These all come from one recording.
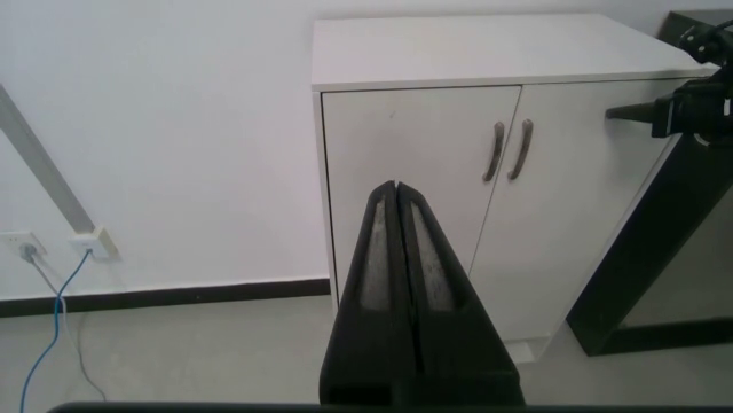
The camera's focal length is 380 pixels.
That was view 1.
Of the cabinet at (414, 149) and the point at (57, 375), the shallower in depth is the cabinet at (414, 149).
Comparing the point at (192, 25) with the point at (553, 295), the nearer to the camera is the point at (192, 25).
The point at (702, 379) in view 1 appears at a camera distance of 44.6 inches.
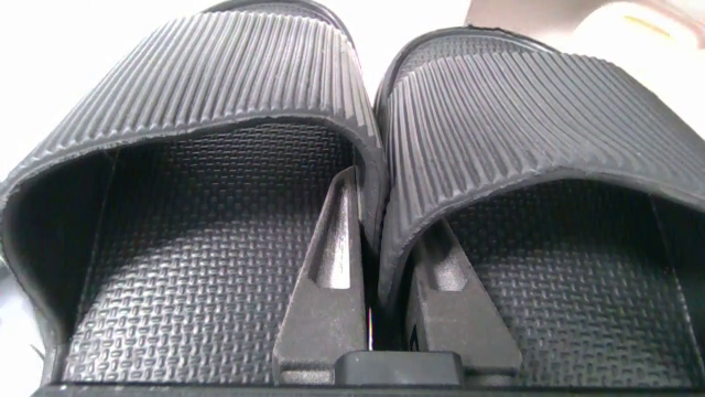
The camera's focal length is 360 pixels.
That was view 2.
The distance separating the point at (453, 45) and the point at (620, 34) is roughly 13.5 inches.
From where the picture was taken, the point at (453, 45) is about 6.1 inches away.
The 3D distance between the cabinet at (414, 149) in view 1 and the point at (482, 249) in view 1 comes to 11.8 inches.
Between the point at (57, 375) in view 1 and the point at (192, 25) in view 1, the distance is 44.0 inches.
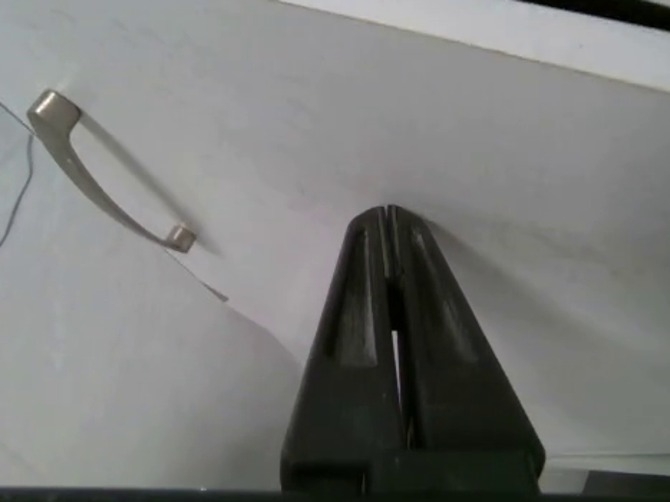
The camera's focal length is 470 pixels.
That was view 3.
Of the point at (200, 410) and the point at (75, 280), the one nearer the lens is the point at (200, 410).
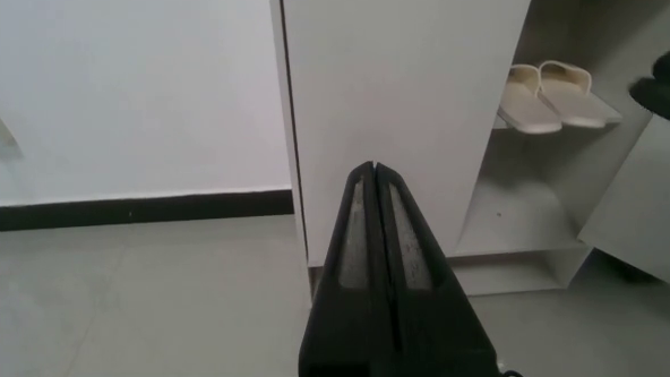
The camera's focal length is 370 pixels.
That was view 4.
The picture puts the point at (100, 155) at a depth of 35.1 inches.
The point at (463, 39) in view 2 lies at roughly 6.3 inches from the camera.
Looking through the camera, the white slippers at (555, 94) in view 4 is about 26.1 inches away.
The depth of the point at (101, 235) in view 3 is 46.3 inches.
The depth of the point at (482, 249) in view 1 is 30.2 inches.
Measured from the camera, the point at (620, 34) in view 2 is 15.0 inches away.
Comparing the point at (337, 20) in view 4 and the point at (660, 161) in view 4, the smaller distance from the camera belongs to the point at (337, 20) in view 4.
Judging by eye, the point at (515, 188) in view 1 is 26.1 inches from the camera.
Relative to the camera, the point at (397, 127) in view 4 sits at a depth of 20.5 inches.
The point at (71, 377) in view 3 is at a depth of 41.1 inches.
